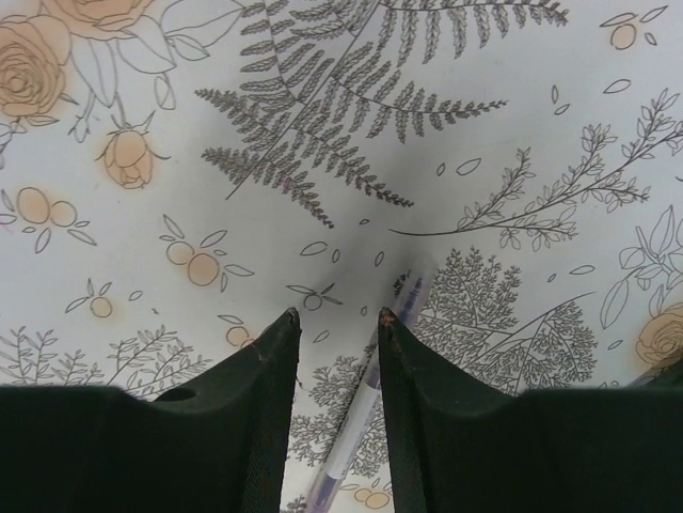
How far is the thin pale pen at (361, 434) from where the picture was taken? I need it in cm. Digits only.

17.8

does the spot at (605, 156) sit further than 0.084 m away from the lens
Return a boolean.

true

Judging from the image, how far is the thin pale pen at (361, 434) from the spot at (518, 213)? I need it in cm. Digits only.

11.0

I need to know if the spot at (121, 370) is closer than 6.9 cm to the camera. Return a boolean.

false

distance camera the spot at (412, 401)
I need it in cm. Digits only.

7.4

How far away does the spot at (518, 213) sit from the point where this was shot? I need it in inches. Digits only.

5.7

